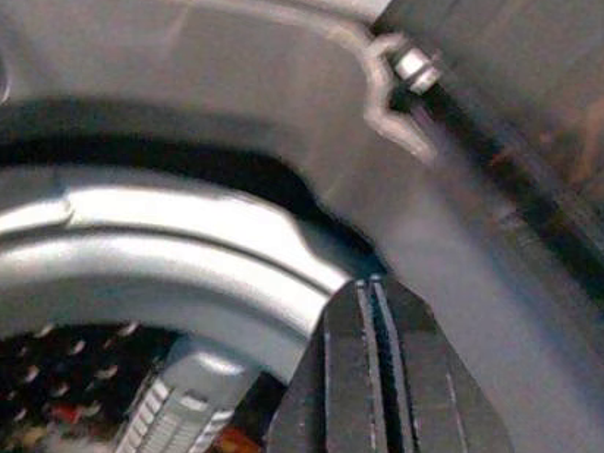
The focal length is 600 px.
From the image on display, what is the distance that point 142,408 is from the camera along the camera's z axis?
1.615 feet

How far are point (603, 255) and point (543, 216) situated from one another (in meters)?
0.028

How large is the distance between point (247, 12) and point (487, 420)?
0.265 m

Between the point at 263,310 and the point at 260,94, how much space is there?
5.19 inches

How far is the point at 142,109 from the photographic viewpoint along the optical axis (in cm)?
30.8

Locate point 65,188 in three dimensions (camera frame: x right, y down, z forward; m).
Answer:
(-0.128, -0.021, 0.318)

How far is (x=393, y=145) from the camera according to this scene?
0.946 feet

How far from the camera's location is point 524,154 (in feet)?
0.874

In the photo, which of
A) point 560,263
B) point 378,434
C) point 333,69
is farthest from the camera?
point 333,69

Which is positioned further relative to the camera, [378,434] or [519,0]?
[519,0]

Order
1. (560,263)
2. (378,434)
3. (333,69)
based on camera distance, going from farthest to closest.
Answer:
1. (333,69)
2. (560,263)
3. (378,434)

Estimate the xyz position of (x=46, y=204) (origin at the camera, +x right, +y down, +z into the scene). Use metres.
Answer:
(-0.135, -0.012, 0.311)

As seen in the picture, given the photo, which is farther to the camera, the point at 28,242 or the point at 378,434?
the point at 28,242

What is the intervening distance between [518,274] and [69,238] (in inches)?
9.12

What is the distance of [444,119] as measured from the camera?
0.290 m

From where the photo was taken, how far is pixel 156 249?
0.348m

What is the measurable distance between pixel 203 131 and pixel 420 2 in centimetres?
14.1

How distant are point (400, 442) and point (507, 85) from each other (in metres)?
0.246

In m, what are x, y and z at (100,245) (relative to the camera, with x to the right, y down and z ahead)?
(-0.114, 0.011, 0.333)

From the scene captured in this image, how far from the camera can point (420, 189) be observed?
0.920 feet

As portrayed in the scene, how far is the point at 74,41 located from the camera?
0.866ft

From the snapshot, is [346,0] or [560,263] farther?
[346,0]

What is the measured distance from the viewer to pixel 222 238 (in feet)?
1.175
